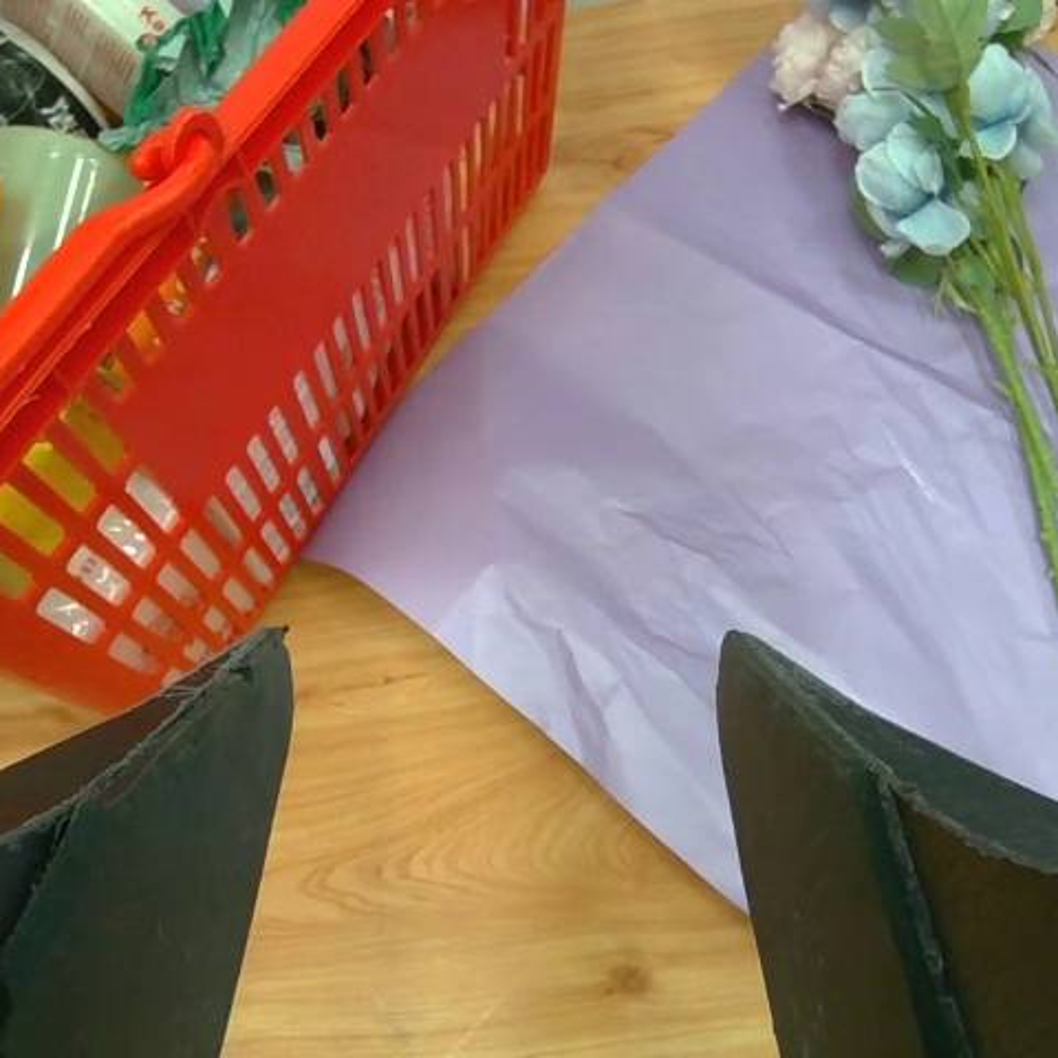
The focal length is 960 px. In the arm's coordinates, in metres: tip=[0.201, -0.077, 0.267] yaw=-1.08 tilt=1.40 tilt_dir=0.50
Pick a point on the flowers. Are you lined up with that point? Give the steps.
Flowers: pixel (915, 188)
Where the gripper would land if it went straight down: (564, 900)
Offset right in the image ~ 0.179 m
Offset up in the image ~ 0.312 m
Image right, in the arm's axes = (cos(yaw), sin(yaw)) = (cos(-1.08), sin(-1.08)) = (0.471, -0.882)
Image up, in the arm's axes = (-sin(yaw), cos(yaw)) = (0.882, 0.471)
Move = offset right * image right + offset up * image up = 0.179 * (0.471, -0.882) + 0.312 * (0.882, 0.471) = (0.359, -0.011) m
New position = tip + move = (0.201, -0.077) + (0.359, -0.011) = (0.560, -0.088) m
Distance to move = sqrt(0.359**2 + (-0.011)**2) = 0.359 m
Lined up (within 0.02 m)? 0.359 >= 0.02, so no
